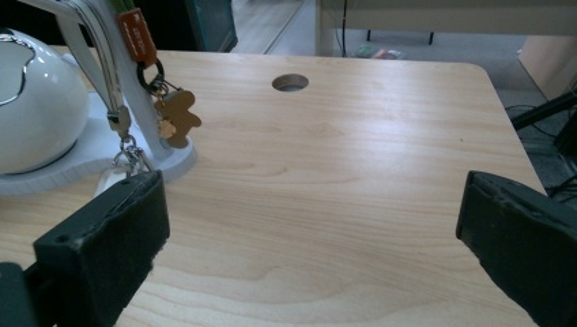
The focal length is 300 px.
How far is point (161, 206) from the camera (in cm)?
8.4
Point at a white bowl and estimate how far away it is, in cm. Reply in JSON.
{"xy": [42, 87], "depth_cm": 24.1}
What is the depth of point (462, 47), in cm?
189.3
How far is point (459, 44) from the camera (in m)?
1.929
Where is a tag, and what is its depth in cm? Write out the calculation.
Pixel: (135, 32)
Edges: (125, 44), (149, 34)
Size in pixels = sqrt((149 - 125)^2 + (44 - 34)^2) = 26 px
True size: about 1.8 cm
Depth = focal length * true size / size in pixels = 300 * 1.8 / 26 = 20.8 cm
